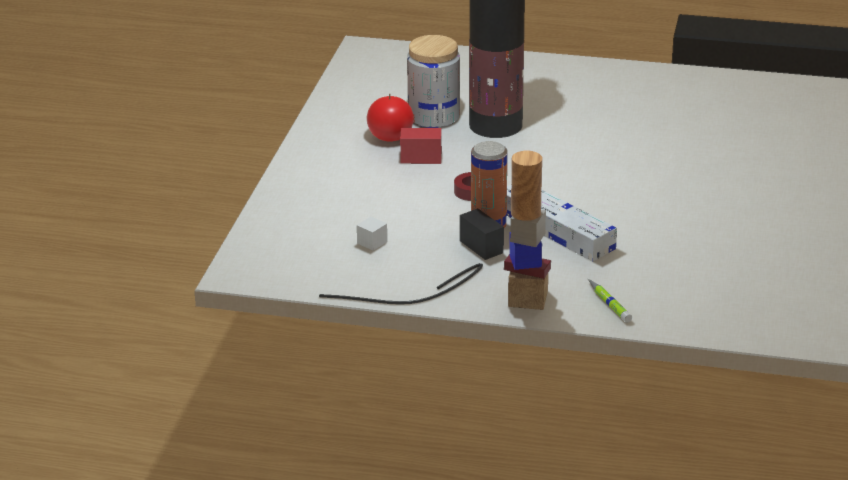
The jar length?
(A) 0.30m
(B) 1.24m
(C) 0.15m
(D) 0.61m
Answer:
C
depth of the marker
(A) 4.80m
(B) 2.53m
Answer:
B
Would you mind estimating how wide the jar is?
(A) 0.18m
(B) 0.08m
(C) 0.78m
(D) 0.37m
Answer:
B
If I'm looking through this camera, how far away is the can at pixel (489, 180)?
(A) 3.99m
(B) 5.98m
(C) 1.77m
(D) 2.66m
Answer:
D
